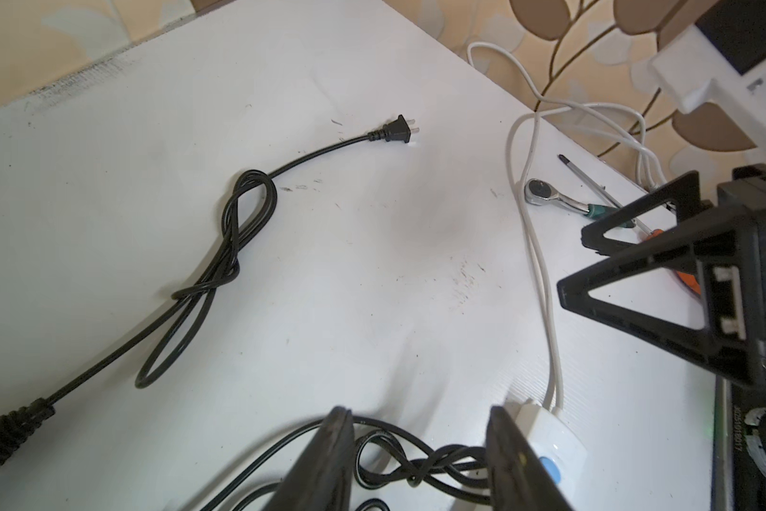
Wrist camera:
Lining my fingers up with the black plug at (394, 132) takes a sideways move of 1.1 inches left.
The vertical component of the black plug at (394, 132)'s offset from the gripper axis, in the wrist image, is 1.2 inches up.
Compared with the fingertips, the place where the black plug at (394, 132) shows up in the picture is higher.
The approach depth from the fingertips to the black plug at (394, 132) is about 12.0 inches.
